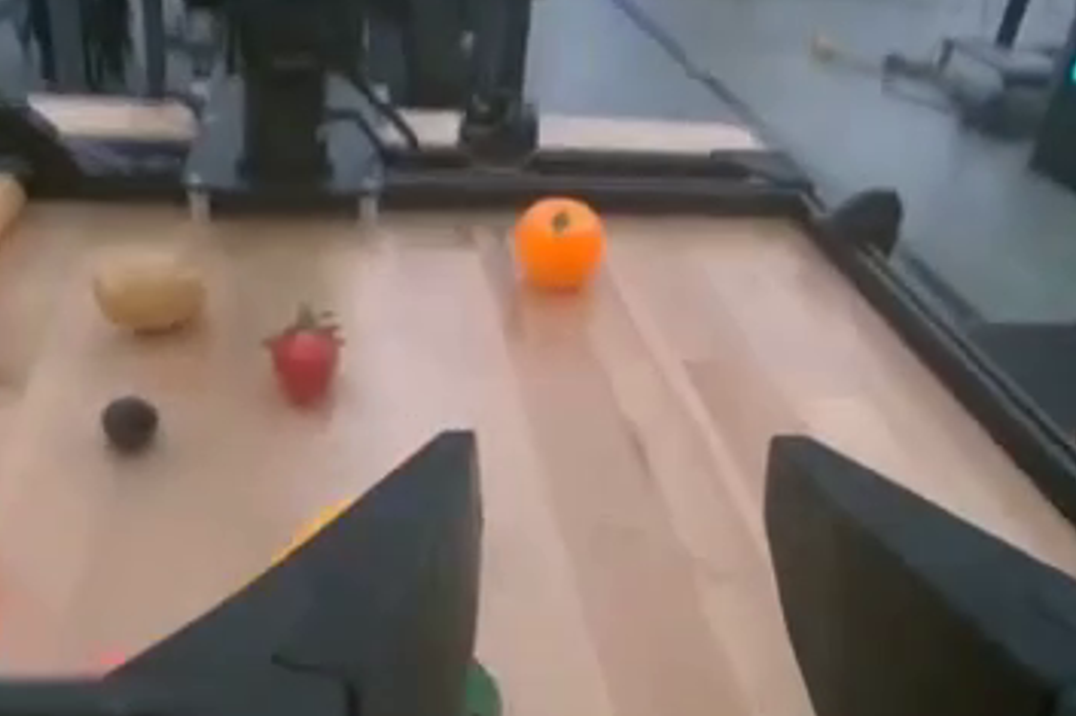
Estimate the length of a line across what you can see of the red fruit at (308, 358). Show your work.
Real size: about 3.5 cm
Endpoints: (295, 325), (322, 393)
Apparent size = sqrt((322 - 295)^2 + (393 - 325)^2) = 73 px
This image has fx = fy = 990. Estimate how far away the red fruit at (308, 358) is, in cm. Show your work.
Depth = focal length * real size / apparent size = 990 * 3.5 / 73 = 47.5 cm
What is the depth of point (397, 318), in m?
0.551
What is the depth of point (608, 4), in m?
4.444
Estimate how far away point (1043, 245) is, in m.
2.896
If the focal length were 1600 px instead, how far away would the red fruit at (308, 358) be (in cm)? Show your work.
Depth = focal length * real size / apparent size = 1600 * 3.5 / 73 = 76.7 cm
